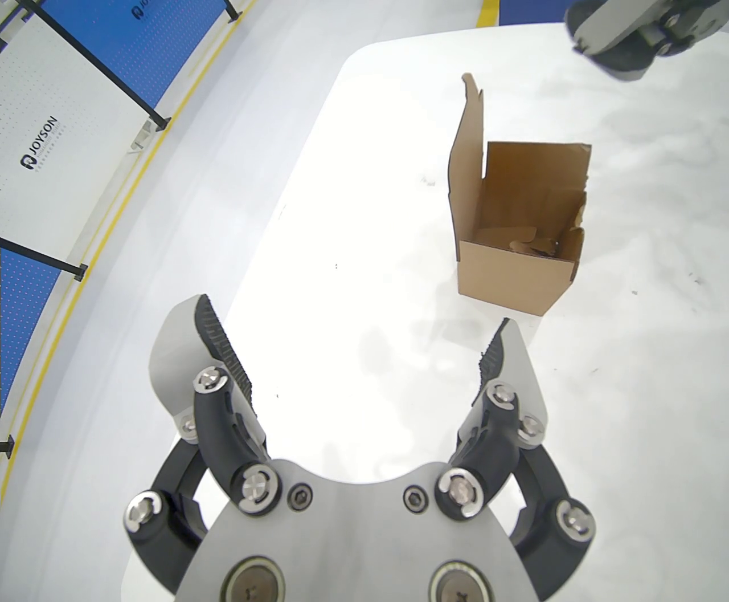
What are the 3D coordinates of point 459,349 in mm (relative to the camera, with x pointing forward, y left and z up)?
(274, -106, -41)

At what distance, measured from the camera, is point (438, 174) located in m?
0.342

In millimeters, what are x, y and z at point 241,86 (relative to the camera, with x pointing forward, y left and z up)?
(1954, 847, 1661)

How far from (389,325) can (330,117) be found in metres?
0.375

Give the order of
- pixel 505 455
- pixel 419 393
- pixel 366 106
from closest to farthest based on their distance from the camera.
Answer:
1. pixel 505 455
2. pixel 419 393
3. pixel 366 106

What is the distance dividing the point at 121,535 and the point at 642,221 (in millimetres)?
2058

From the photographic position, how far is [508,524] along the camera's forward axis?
0.715ft

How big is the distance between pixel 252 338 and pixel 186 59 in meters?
3.344

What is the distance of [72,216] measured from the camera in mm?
1920

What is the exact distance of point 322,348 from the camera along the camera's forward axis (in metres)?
0.329

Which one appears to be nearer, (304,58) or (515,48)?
(515,48)

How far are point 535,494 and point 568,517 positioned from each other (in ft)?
0.037

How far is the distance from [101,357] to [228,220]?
3.774 ft

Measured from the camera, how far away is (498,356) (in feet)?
0.340

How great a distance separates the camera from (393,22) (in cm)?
160.1

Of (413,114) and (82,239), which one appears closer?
(413,114)

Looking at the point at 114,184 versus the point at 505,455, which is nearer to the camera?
the point at 505,455

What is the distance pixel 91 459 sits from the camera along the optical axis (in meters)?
1.375

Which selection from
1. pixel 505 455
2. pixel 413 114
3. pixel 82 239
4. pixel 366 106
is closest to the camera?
pixel 505 455

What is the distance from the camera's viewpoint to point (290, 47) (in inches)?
74.85

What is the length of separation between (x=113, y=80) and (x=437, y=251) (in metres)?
3.034

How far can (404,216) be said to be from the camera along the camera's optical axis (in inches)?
13.45

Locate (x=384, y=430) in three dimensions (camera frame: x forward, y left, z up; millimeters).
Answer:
(277, -30, -124)
